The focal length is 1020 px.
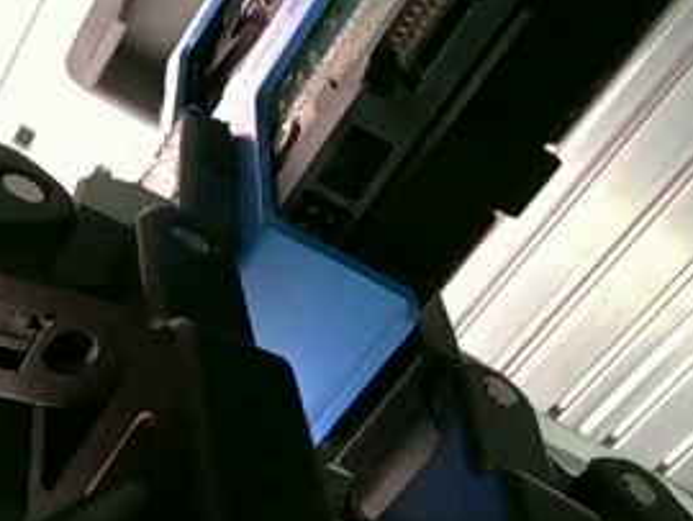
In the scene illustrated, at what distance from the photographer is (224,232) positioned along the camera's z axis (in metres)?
0.129

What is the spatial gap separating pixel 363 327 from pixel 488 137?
0.096ft

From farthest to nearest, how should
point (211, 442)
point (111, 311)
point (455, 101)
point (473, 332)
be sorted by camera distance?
point (473, 332) > point (455, 101) > point (111, 311) > point (211, 442)

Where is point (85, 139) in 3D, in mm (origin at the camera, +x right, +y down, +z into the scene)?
(-121, -56, 461)

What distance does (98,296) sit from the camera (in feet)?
0.347

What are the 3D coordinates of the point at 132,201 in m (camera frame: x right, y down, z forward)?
(-0.027, -0.007, 0.125)

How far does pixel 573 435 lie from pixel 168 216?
0.493 m

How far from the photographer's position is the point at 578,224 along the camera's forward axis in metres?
0.511

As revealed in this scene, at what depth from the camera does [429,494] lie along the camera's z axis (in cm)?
11.9

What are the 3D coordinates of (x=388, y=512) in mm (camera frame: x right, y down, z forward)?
(5, 31, 125)

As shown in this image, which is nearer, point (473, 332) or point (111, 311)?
point (111, 311)

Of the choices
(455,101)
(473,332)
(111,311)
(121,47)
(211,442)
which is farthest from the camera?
(473,332)

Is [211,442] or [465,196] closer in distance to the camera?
[211,442]

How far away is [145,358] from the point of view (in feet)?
0.324

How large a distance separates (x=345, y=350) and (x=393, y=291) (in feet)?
0.036

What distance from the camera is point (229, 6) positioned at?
23.5 centimetres

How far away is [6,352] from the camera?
0.338ft

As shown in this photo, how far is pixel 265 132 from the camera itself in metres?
0.152

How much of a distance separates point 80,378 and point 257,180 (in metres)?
0.043

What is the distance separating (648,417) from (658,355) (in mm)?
41

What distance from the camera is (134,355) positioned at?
0.331 feet

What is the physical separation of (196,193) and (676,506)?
2.83 inches

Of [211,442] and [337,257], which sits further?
[337,257]
